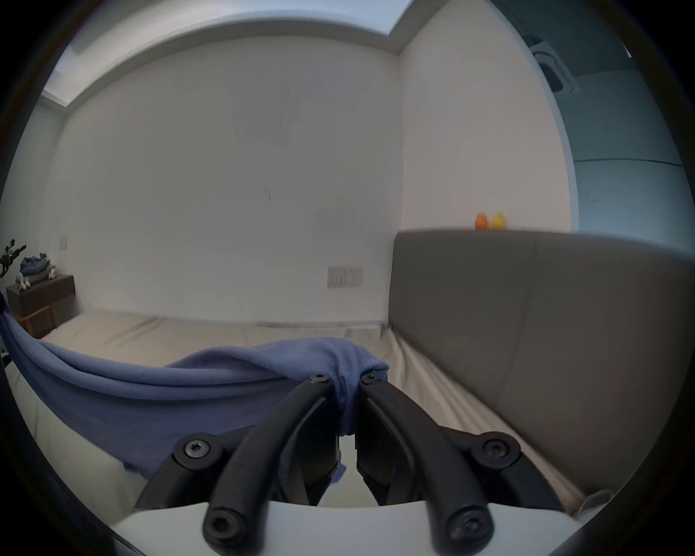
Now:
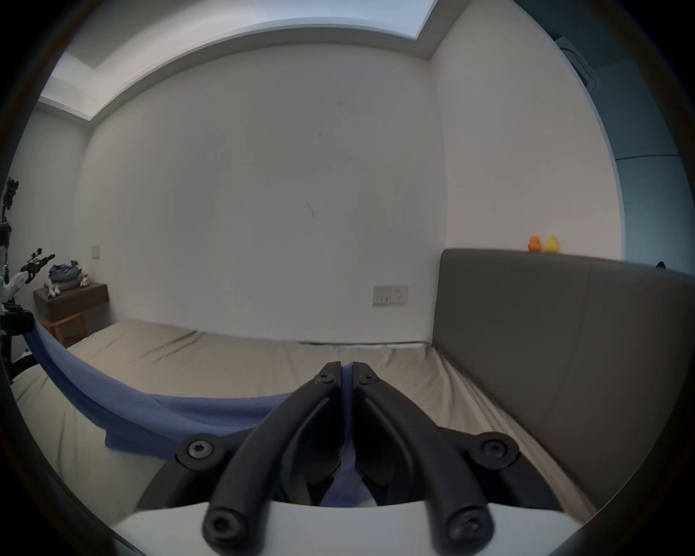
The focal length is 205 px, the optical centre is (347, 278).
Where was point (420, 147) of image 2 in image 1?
[378, 134]
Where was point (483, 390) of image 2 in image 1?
[438, 366]
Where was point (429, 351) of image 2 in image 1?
[385, 331]
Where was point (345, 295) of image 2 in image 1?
[300, 276]
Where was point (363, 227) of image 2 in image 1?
[318, 209]
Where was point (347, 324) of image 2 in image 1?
[302, 305]
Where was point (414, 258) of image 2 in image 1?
[368, 240]
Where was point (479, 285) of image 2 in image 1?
[430, 264]
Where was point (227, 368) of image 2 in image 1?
[186, 350]
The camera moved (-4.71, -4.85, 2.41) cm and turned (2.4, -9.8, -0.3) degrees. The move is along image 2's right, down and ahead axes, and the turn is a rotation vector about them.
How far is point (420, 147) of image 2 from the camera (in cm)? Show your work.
Match in image 1: (378, 134)
Lens distortion: too large to triangulate
Estimated depth ≈ 86.1 cm
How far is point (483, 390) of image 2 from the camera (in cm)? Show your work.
Match in image 1: (438, 366)
Lens distortion: too large to triangulate
Estimated depth ≈ 56.4 cm
